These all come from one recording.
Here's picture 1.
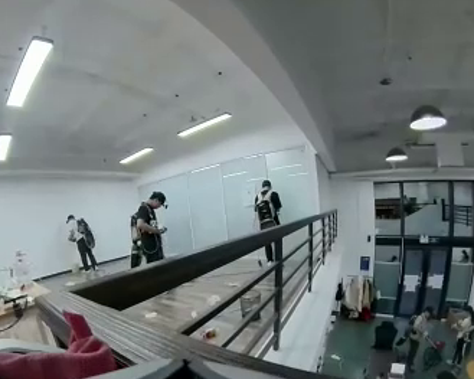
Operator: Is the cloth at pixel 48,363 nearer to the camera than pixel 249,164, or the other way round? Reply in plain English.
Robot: Of pixel 249,164 and the cloth at pixel 48,363, the camera is closer to the cloth at pixel 48,363.
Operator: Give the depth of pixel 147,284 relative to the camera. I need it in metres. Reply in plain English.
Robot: The camera sees pixel 147,284 at a depth of 0.45m.
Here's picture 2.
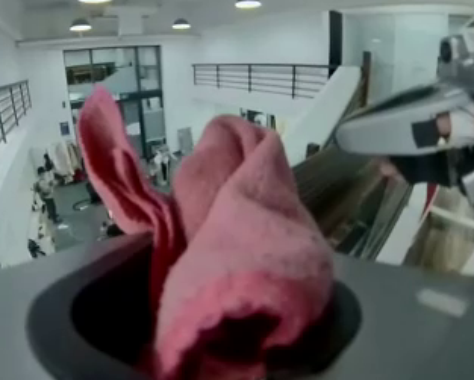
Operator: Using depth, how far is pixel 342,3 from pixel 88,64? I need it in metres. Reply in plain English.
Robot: Pixel 342,3 and pixel 88,64 are 7.23m apart.
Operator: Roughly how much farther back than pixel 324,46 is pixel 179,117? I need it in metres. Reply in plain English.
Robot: Pixel 179,117 sits deeper in the scene than pixel 324,46, by 3.93m.
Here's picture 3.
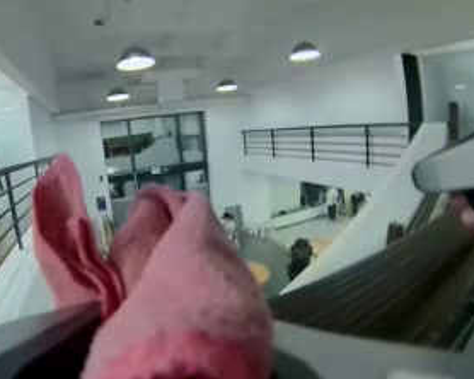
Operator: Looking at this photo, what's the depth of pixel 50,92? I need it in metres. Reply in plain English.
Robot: The depth of pixel 50,92 is 4.08m.
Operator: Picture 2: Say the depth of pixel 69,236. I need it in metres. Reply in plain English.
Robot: Along the camera's viewing axis, pixel 69,236 is 4.49m out.
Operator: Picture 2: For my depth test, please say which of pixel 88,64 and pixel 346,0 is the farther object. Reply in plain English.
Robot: Between pixel 88,64 and pixel 346,0, the greater distance from the camera belongs to pixel 88,64.
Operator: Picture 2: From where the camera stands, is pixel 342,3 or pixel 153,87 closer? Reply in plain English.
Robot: Measured from the camera, the closer of pixel 342,3 and pixel 153,87 is pixel 342,3.
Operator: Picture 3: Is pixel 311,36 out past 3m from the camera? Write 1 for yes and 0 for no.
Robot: 1
